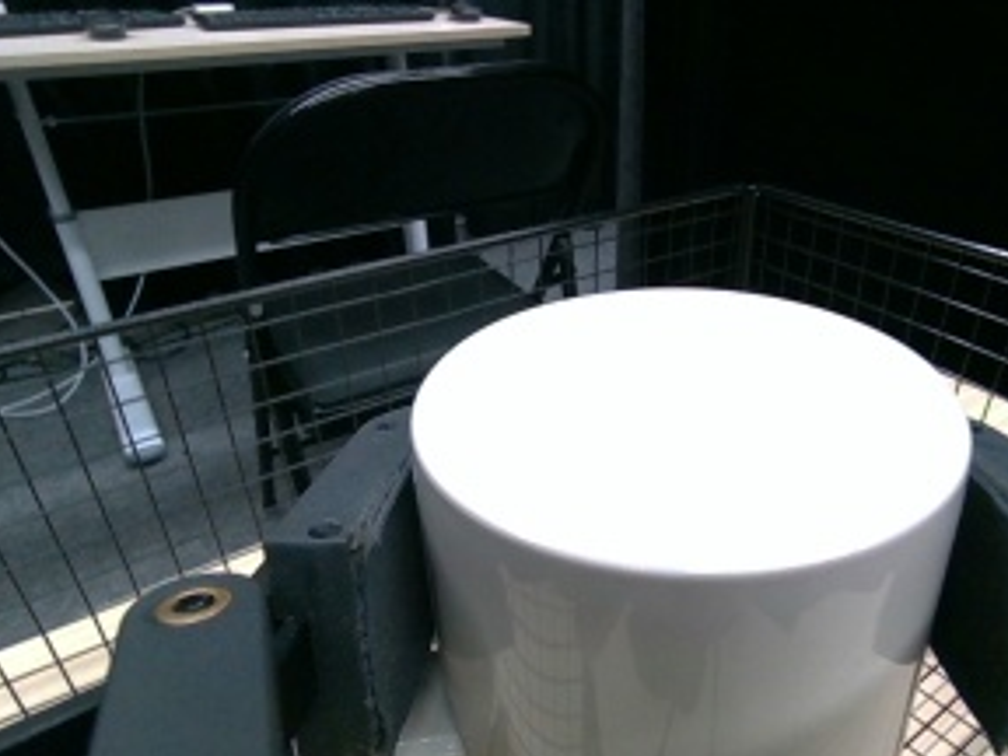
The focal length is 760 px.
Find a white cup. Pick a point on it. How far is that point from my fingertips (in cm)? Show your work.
Where the fingertips would meet: pixel (670, 470), depth ≈ 11.4 cm
White cup: pixel (694, 446), depth ≈ 6.6 cm
Ahead = object depth - fingertip depth = 6.6 - 11.4 = -4.8 cm
Right of the fingertips ≈ -0.2 cm
Down from the fingertips ≈ -0.5 cm
Straight-line distance = √(ahead² + right² + down²) = √((-4.8)² + (-0.2)² + (-0.5)²) = 4.8 cm
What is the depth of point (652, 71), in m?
1.532
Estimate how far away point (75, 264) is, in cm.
155.5
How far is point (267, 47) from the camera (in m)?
1.324
